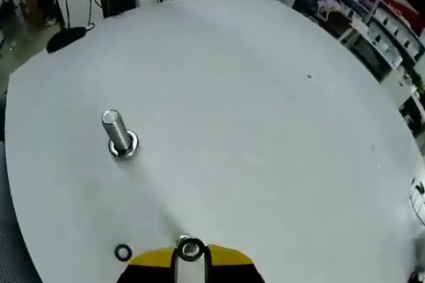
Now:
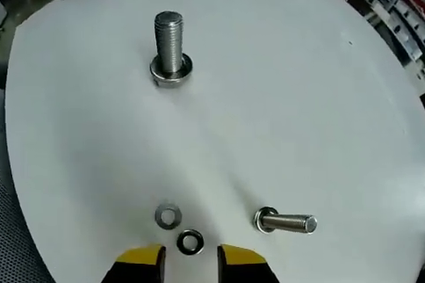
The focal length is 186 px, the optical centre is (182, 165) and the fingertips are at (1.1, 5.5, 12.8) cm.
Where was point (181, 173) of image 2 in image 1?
[131, 224]
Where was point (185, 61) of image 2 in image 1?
[131, 142]
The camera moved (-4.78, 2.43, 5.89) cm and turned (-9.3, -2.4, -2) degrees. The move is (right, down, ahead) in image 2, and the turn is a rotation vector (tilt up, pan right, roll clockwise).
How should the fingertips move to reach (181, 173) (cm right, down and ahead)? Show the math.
Match in image 1: (131, 224)
Lens distortion: too large to triangulate
Estimated depth ≈ 13.9 cm
Right of the camera = (x − centre x) × depth / focal length = (181 − 182) × 13.9 / 186 = -0.1 cm
Down from the camera = (y − centre y) × depth / focal length = (173 − 165) × 13.9 / 186 = 0.6 cm
From the fingertips = (right, down, depth) − fingertips = (-0.1, 0.6, 13.9) − (1.1, 5.5, 12.8) = (-1.2, -4.9, 1.1) cm
Between the fingers? no
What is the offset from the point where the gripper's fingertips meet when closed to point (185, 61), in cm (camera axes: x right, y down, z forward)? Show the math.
Match in image 1: (131, 142)
Lens distortion: too large to triangulate
Estimated depth ≈ 14.4 cm
Right of the camera ≈ 0.3 cm
Down from the camera ≈ -9.1 cm
From the fingertips = (right, down, depth) − fingertips = (0.3, -9.1, 14.4) − (1.1, 5.5, 12.8) = (-0.8, -14.6, 1.6) cm
Between the fingers? no
